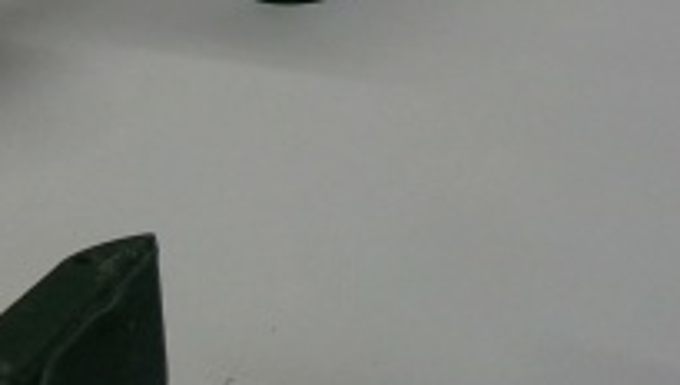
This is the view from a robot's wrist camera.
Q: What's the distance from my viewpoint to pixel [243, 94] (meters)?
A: about 0.273 m
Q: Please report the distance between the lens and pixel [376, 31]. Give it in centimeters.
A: about 28.6 cm
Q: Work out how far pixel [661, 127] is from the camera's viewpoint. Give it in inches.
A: about 8.4 in
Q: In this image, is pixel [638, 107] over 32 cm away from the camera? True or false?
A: false
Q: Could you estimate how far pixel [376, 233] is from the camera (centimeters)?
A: about 20.7 cm
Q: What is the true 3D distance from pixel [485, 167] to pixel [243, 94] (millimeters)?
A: about 102 mm
